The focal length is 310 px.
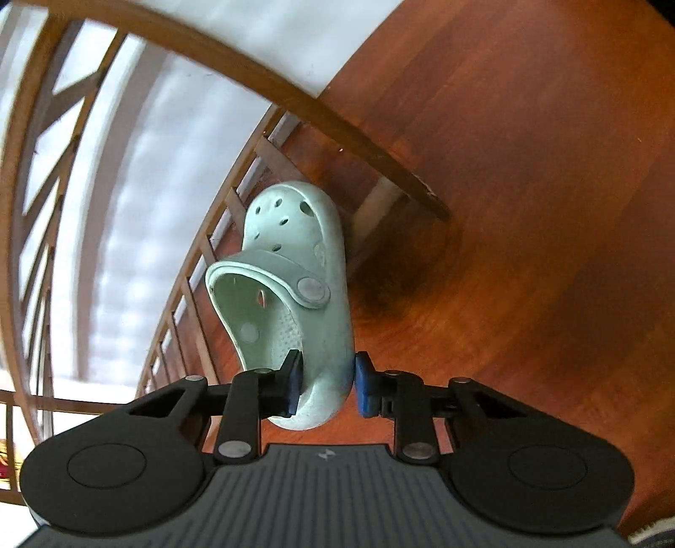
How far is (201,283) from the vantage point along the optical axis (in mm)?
455

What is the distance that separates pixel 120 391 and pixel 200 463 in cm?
71.6

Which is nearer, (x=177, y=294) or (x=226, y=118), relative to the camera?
(x=226, y=118)

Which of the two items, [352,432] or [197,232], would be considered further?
[197,232]

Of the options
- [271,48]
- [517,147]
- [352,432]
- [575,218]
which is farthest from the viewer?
[271,48]

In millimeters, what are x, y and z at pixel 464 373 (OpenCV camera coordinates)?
(85, 57, 178)

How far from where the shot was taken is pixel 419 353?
7.96 inches

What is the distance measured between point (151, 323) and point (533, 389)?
540 mm

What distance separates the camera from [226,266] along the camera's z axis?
0.15 meters

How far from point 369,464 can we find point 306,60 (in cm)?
38.5

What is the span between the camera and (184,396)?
0.08 metres

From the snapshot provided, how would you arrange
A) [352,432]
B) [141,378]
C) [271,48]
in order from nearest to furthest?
[352,432]
[271,48]
[141,378]

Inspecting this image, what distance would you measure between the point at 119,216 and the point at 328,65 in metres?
0.32

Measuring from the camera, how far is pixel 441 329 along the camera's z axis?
19.4 centimetres

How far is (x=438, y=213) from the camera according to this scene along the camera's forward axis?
0.20 metres

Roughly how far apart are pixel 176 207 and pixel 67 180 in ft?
0.51

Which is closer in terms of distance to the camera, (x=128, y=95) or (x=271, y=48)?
(x=128, y=95)

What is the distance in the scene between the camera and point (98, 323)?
0.42 meters

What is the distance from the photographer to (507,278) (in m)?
0.17

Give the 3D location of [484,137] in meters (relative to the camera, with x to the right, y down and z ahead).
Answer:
(0.113, -0.105, 0.189)

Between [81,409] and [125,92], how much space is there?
1.969ft

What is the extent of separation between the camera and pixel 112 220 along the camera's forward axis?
1.079ft

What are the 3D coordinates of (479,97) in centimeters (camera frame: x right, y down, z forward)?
(11.8, -14.4, 19.2)
